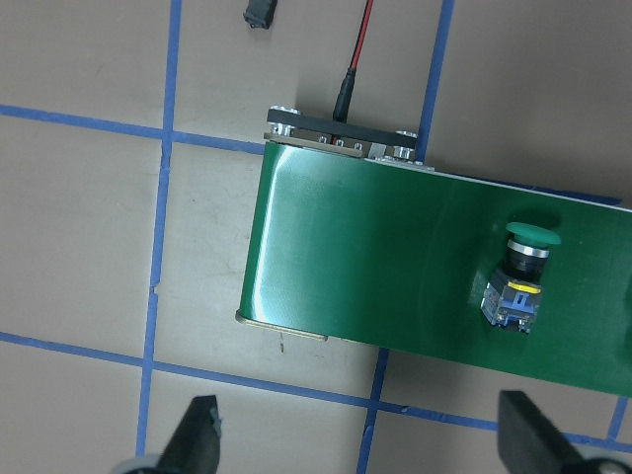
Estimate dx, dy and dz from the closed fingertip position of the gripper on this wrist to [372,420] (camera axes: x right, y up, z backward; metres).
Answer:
(0.043, -0.130, -0.313)

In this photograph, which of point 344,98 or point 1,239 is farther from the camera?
point 1,239

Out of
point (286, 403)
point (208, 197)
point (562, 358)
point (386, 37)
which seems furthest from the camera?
point (286, 403)

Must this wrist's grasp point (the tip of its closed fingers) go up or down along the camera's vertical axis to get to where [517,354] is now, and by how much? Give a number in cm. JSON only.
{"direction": "down", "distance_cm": 3.6}

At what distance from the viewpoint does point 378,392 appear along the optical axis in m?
0.467

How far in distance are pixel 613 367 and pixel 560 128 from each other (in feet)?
0.679

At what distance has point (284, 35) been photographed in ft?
1.340

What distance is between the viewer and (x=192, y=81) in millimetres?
423

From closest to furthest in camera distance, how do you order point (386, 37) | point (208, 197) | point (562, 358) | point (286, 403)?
point (562, 358), point (386, 37), point (208, 197), point (286, 403)

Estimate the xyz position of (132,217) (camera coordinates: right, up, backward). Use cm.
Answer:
(-18.3, 2.1, -45.2)

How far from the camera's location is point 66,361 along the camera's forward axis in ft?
1.602

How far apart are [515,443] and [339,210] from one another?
250 millimetres

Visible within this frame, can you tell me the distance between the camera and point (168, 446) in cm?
11.5

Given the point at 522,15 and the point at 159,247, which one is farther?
the point at 159,247

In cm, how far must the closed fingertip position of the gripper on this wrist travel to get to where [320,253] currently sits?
21.5

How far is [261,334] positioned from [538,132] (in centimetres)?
32.3

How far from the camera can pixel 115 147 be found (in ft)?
1.444

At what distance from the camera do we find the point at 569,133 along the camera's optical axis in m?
0.406

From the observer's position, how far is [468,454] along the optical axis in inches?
18.60

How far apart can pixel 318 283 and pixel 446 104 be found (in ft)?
0.649

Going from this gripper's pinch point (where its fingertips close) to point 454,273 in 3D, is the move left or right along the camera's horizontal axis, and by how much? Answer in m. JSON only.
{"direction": "right", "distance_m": 0.096}

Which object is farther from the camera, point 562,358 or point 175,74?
point 175,74

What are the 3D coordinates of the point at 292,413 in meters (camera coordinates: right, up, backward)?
(-0.027, -0.182, -0.479)

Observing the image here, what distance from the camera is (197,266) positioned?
45.6cm

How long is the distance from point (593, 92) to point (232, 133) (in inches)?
12.74

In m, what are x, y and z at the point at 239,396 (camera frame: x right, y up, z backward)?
(-0.083, -0.165, -0.480)

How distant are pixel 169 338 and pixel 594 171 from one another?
439mm
